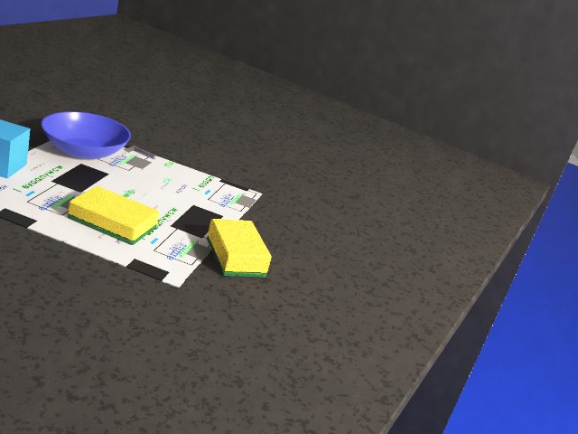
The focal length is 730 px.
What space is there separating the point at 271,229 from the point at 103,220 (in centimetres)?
25.5

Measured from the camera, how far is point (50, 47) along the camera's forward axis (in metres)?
1.559

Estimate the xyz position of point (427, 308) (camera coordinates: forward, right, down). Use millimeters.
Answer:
(983, 184, 122)

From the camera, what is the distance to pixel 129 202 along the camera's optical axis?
3.199 ft

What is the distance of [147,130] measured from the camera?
1.285 m

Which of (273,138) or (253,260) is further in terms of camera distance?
(273,138)

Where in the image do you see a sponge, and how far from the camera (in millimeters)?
[113, 214], 936 millimeters

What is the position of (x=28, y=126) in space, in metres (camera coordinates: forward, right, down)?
(1.178, -0.425, -0.148)

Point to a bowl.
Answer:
[85,134]

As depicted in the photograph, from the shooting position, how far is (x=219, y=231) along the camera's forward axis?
95.6 cm

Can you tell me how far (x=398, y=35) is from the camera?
5.308ft

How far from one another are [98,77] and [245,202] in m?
0.533

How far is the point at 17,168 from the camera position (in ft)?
3.373

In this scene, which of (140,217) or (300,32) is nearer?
(140,217)

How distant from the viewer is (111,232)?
93.7 cm

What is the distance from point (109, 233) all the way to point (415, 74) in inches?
36.22

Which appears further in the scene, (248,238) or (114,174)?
(114,174)

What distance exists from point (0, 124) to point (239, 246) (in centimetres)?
39.3

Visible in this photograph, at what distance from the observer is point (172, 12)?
6.144 feet
